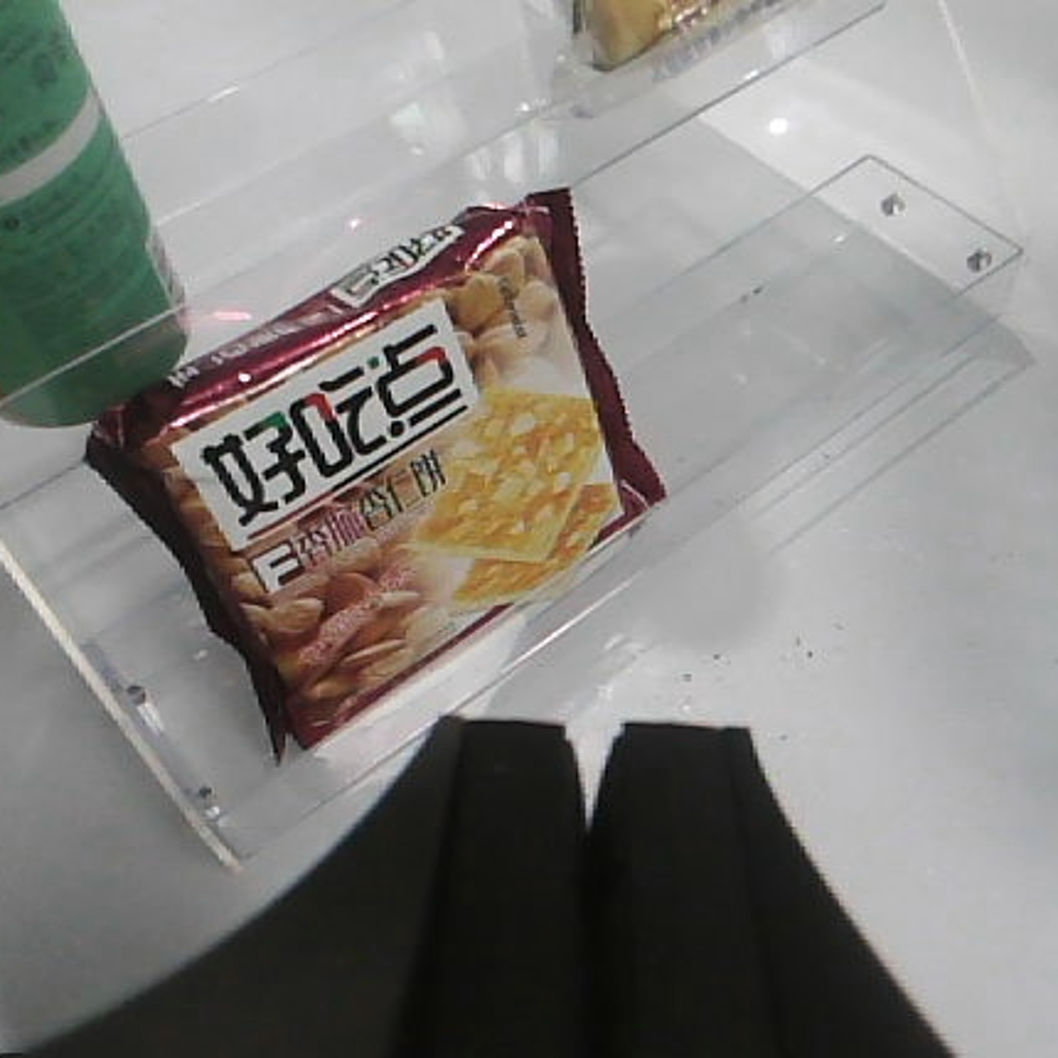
How wide is the dark snack bag at x=392, y=466 from the gripper's point of view?
A) 8.9 cm
B) 5.9 cm
C) 13.4 cm
C
The dark snack bag at x=392, y=466 is how far from the camera?
A) 33.1 cm
B) 10.7 cm
C) 58.3 cm
D) 18.8 cm
A
